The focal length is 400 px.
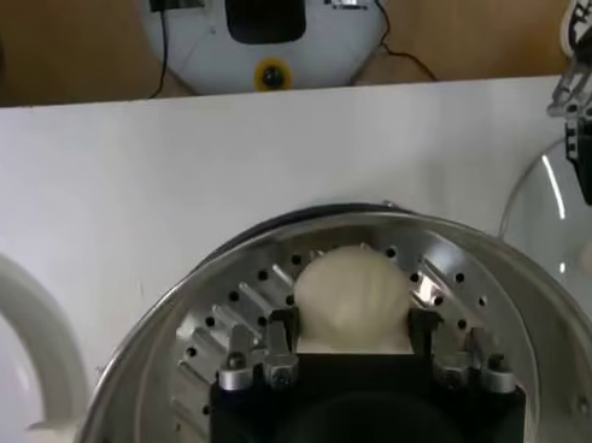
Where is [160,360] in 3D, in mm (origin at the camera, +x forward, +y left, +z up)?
(259, 84, -88)

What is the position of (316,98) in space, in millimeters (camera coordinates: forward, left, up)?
(414, -22, 128)

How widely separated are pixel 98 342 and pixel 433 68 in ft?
3.663

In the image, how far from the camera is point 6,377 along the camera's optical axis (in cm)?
40.0

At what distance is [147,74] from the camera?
1.123 meters

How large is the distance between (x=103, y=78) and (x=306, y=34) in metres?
0.579

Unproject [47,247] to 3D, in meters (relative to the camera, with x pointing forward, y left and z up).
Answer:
(0.411, 0.240, -0.025)

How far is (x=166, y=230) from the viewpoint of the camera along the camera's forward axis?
41.4 cm

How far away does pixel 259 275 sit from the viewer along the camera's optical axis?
26.5 cm

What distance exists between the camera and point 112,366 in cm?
19.2

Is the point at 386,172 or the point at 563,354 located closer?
the point at 563,354

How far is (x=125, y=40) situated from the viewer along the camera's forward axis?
1117 mm

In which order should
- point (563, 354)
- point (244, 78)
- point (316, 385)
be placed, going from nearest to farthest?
1. point (316, 385)
2. point (563, 354)
3. point (244, 78)

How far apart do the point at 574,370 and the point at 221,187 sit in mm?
334

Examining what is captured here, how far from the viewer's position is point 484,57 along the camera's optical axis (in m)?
1.160

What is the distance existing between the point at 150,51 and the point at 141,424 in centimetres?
107.7

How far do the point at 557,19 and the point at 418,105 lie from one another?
112.1 cm

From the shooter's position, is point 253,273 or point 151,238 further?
point 151,238

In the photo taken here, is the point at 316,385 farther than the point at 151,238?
No

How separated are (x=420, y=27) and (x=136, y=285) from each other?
111.1 centimetres

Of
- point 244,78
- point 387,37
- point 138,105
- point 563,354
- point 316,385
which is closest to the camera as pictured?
point 316,385

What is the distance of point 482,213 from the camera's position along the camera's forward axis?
1.388 ft

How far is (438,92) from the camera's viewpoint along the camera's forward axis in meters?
0.417
